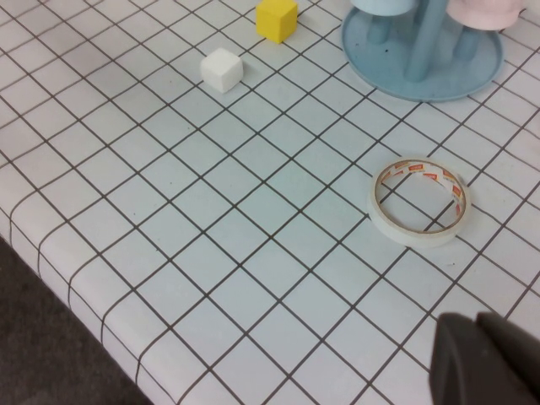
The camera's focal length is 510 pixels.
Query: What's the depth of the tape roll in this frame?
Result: 49.7 centimetres.
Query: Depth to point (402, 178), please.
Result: 51.1 centimetres.
